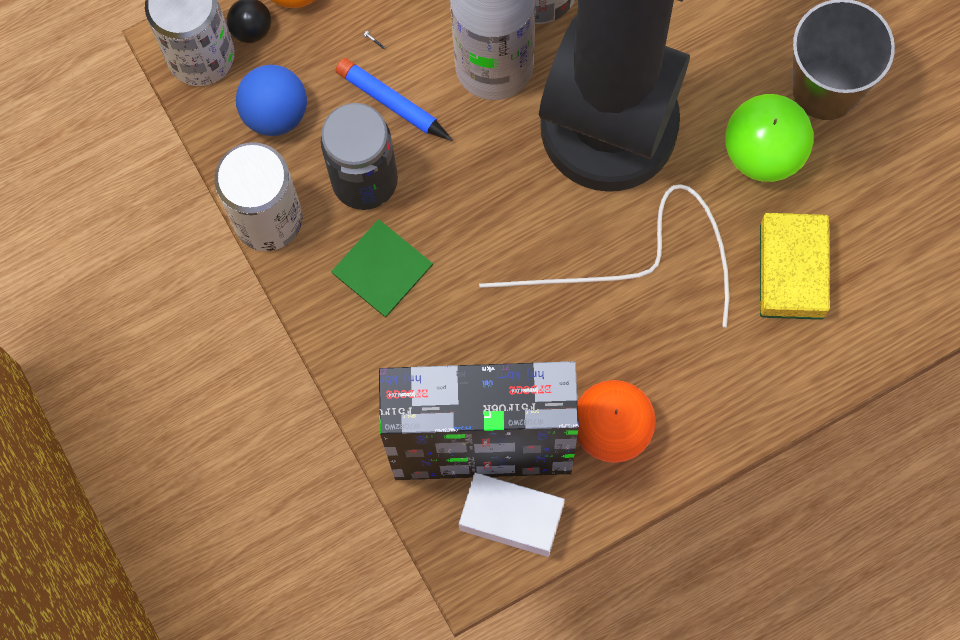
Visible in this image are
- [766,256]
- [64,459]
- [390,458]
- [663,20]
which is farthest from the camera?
[64,459]

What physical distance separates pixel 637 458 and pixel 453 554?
188mm

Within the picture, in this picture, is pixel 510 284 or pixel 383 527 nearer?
pixel 510 284

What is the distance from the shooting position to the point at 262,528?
8.236 ft

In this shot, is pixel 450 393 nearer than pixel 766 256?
Yes

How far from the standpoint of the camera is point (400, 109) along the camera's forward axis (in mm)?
1824

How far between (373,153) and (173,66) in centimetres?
24.6

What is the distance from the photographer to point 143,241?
2.616 metres

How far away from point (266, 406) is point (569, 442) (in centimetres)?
101.4

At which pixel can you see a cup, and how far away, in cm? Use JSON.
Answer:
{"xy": [839, 57], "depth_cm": 183.4}

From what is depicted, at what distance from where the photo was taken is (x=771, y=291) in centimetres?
175.3

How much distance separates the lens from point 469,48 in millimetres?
1737

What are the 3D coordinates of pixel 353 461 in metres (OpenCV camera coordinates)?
(-0.166, 0.186, 2.531)

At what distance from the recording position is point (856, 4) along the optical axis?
174.9cm

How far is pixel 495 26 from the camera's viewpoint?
1.674m

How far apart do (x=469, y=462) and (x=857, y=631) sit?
969mm

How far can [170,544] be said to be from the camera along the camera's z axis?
8.224 feet

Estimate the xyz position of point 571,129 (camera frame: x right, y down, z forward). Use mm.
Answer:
(83, -172, 1741)
